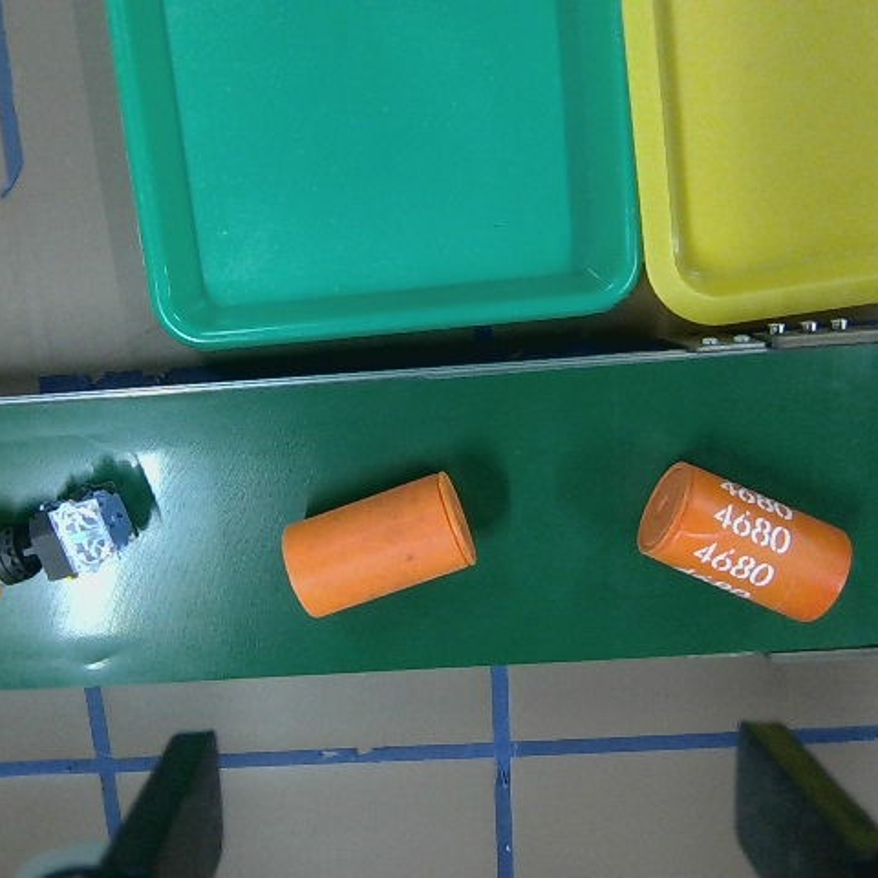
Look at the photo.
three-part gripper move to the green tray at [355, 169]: 41 millimeters to the left, 166 millimeters up, 303 millimeters forward
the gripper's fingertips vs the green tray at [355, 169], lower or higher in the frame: lower
